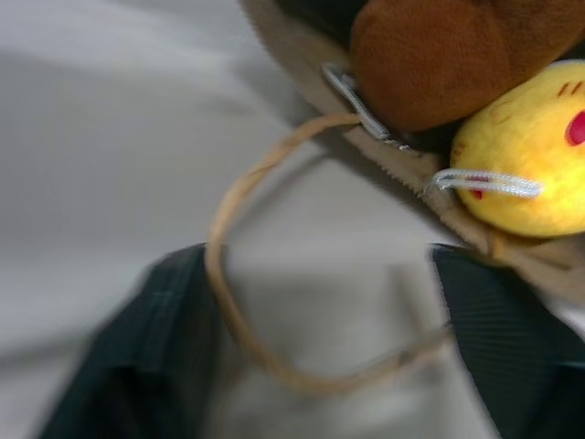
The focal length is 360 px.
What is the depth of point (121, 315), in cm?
6.5
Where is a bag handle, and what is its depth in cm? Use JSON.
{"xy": [302, 381], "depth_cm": 8.9}
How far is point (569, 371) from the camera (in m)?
0.061
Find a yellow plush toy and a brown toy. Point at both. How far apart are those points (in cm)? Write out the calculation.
Yellow plush toy: at (516, 173), depth ≈ 12.3 cm
Brown toy: at (431, 59), depth ≈ 12.1 cm
Difference across the image ≈ 4.8 cm
Depth difference = 12.3 - 12.1 = 0.2 cm
Straight-line distance = √(difference across the image² + depth difference²) = √(4.8² + 0.2²) = 4.8 cm
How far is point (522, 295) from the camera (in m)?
0.070
